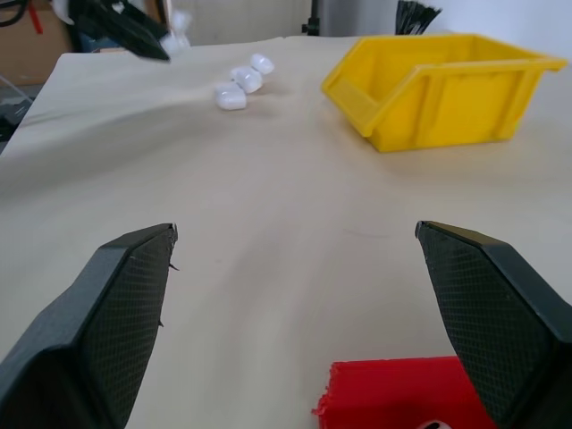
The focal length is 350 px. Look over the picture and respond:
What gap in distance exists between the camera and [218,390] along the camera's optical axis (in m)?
0.147

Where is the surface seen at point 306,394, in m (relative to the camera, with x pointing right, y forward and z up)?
(0.009, 0.143, -0.072)

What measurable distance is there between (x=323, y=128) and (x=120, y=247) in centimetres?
31.9

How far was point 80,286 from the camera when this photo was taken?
64 mm

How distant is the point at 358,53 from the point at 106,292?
0.343 meters

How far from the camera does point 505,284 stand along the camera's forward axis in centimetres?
6.6

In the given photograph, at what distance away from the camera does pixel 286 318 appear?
0.578 ft

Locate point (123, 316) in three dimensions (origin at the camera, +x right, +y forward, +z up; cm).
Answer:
(-3.0, 6.7, -1.9)

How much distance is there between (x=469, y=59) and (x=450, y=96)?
0.450 feet

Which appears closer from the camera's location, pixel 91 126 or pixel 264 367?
pixel 264 367

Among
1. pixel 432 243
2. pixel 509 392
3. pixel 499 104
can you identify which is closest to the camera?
pixel 509 392

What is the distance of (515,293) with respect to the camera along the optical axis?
64 millimetres

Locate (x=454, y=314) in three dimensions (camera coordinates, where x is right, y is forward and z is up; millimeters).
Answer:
(40, 83, -23)

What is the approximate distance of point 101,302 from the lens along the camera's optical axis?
61 mm

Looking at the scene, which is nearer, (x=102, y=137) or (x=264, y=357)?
(x=264, y=357)

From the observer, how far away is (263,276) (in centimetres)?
19.9

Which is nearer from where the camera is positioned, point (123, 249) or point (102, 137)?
point (123, 249)

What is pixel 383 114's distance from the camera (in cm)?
28.7

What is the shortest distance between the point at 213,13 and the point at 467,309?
989 mm

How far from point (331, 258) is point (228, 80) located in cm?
36.3

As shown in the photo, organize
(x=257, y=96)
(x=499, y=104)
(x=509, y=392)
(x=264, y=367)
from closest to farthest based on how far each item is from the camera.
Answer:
(x=509, y=392) → (x=264, y=367) → (x=499, y=104) → (x=257, y=96)

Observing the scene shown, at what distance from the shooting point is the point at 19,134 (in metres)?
0.363

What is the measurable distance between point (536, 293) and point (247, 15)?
0.989 m
